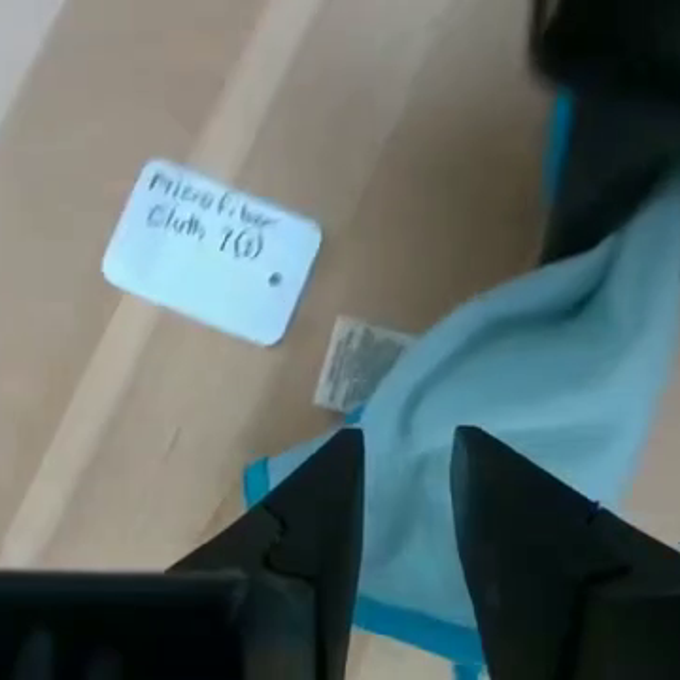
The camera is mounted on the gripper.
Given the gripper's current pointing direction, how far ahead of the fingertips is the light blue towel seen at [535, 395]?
1.6in

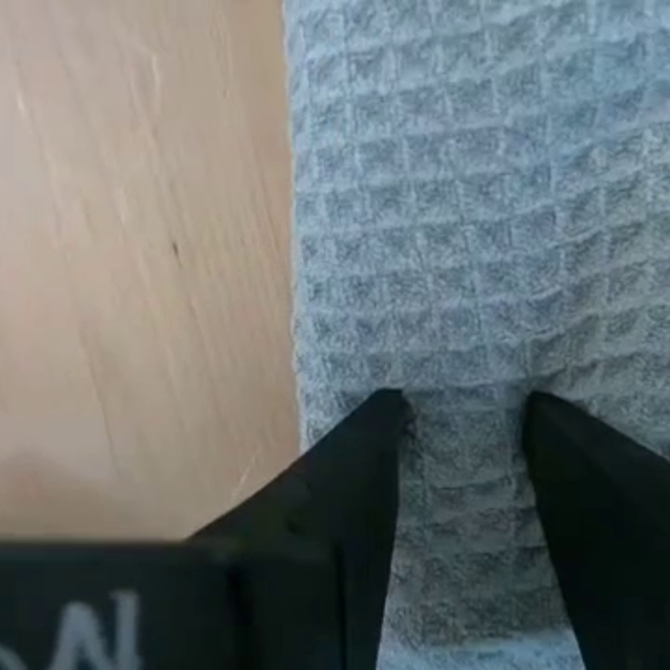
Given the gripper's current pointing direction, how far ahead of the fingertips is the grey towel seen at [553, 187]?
0.3in

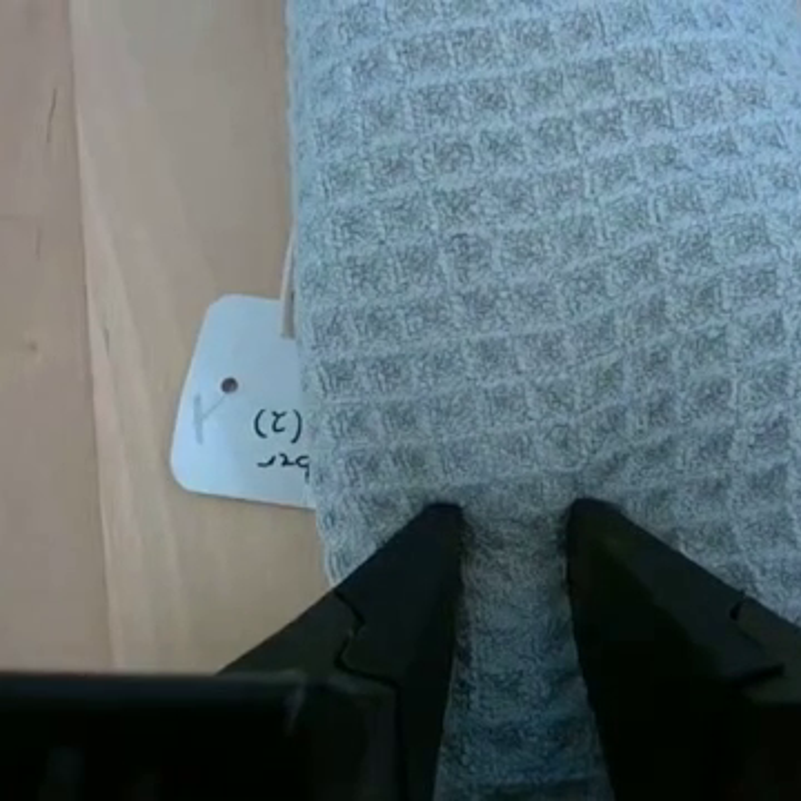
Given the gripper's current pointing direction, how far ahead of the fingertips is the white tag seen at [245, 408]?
0.6in

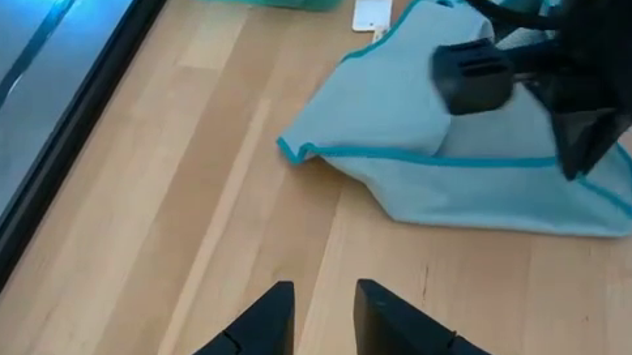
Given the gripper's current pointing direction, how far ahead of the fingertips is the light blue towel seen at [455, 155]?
8.8in

